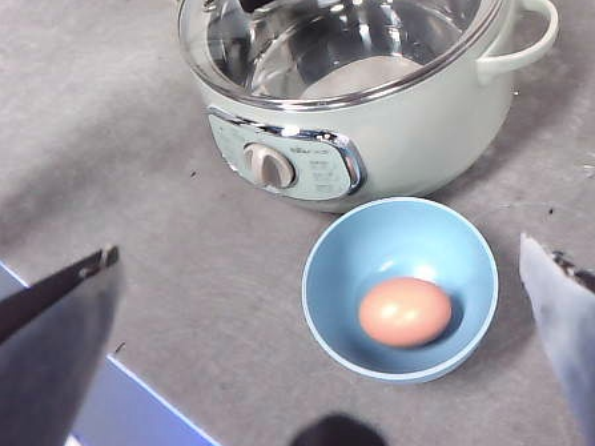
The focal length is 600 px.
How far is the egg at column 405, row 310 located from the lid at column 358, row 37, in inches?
10.3 inches

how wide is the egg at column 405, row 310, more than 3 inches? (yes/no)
no

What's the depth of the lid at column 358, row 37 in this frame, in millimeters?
541 millimeters

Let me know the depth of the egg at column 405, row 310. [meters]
0.374 meters

